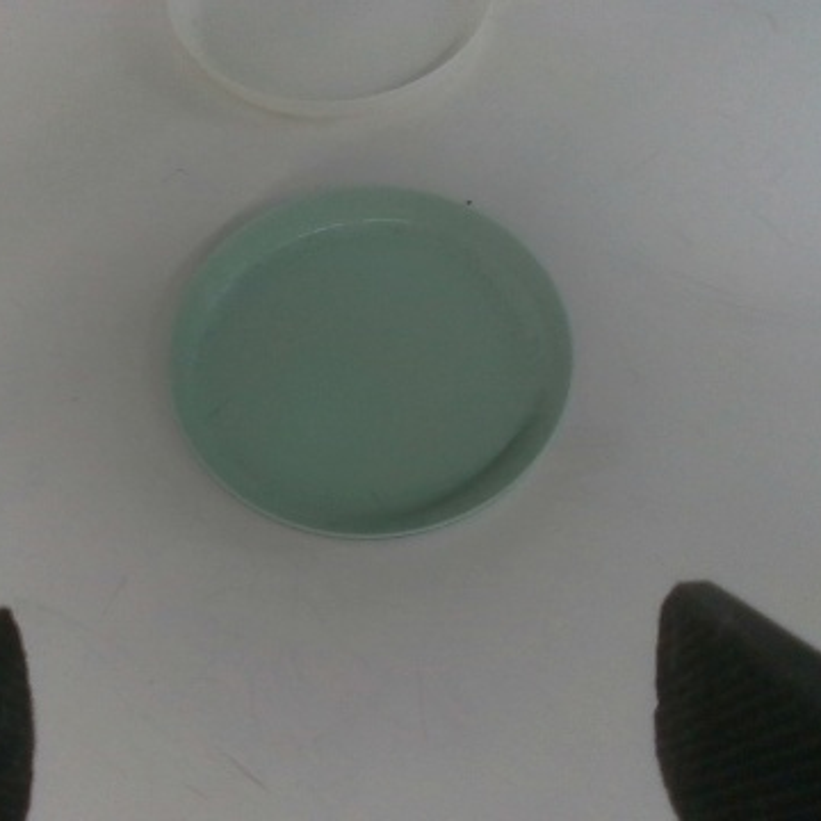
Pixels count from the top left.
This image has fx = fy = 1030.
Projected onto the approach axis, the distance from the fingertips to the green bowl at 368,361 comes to 38.0 centimeters.
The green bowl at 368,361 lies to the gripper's right.
